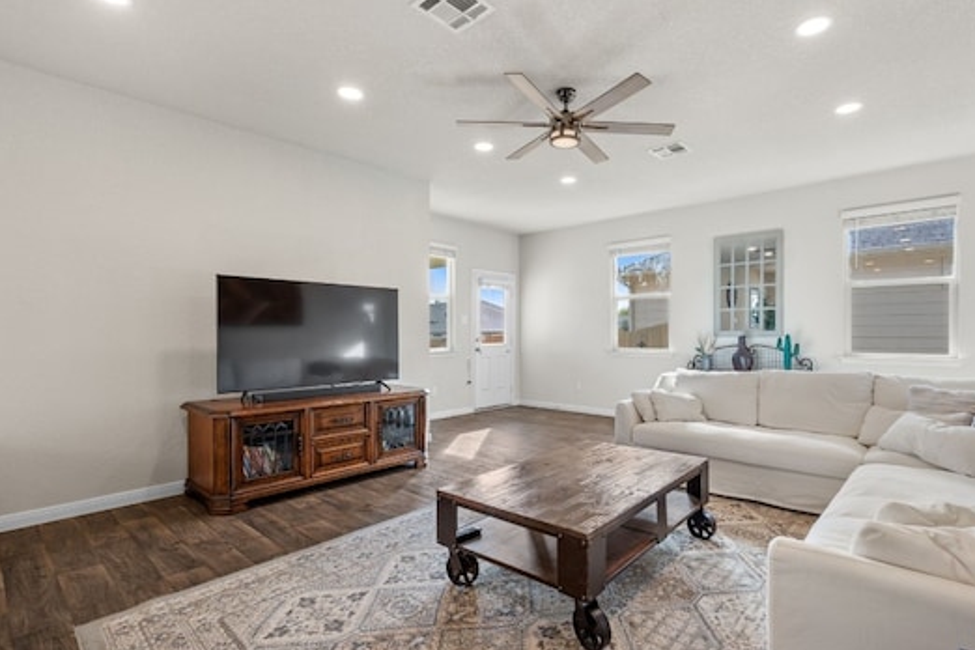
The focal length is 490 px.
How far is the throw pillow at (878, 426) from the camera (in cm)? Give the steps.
Edges: (892, 409), (861, 444)
True size: about 31.5 cm
Size in the image = sqrt((892 - 861)^2 + (444 - 409)^2) = 47 px
Distance = focal length * true size / size in the image = 490 * 31.5 / 47 = 328.4 cm
